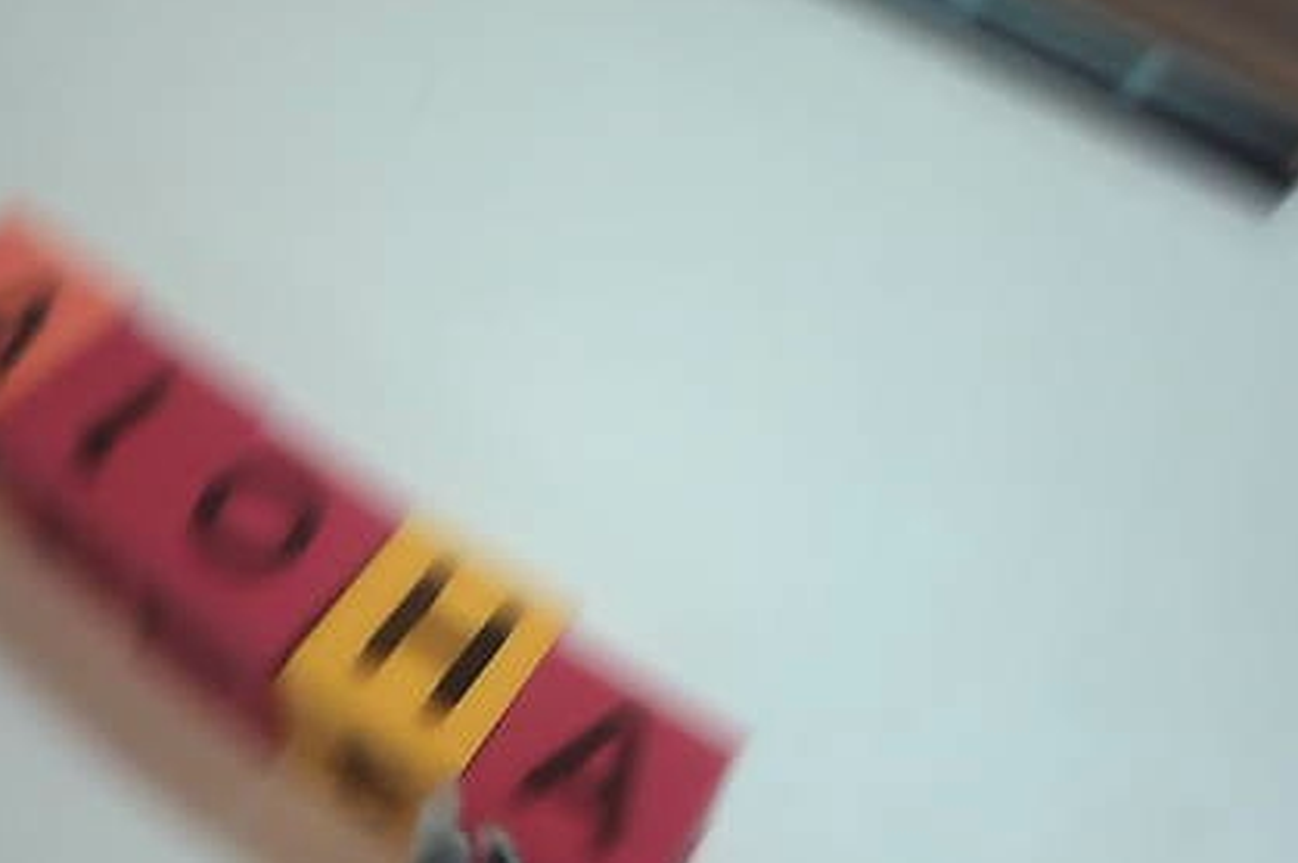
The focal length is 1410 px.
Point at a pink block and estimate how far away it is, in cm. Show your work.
Location: (138, 460)
Edges: (125, 597), (265, 419)
Size in pixels = √((265 − 125)² + (597 − 419)²) = 226 px
True size ≈ 5.5 cm
Distance from the camera = focal length × true size / size in pixels = 1410 × 5.5 / 226 = 34.3 cm
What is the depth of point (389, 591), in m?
0.333
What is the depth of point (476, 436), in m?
0.432
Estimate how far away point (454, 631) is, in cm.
32.7
